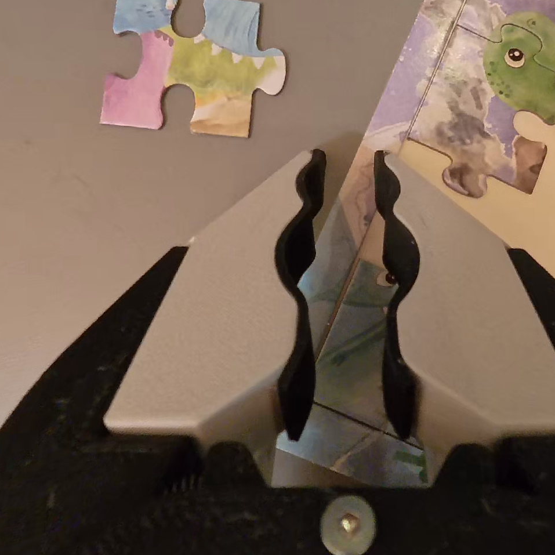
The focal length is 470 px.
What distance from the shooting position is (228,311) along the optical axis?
8.6 cm

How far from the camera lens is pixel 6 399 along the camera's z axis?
15.4 centimetres

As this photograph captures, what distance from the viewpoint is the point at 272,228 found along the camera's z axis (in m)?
0.102

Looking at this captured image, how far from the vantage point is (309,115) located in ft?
0.488

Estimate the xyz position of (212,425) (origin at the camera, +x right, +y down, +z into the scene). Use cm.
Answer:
(-0.8, 1.9, 7.0)

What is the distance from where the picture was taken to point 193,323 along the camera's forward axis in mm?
84

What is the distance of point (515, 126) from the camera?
0.145 m

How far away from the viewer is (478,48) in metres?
0.145

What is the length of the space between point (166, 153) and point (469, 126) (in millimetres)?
101

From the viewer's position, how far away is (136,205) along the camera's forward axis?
0.497 feet

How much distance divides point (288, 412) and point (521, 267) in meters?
0.051

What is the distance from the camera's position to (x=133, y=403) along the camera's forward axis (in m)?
0.074

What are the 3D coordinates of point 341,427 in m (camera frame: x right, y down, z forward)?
(0.021, 0.044, 0.150)

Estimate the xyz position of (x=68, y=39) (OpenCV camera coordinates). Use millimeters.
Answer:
(-65, -76, 151)
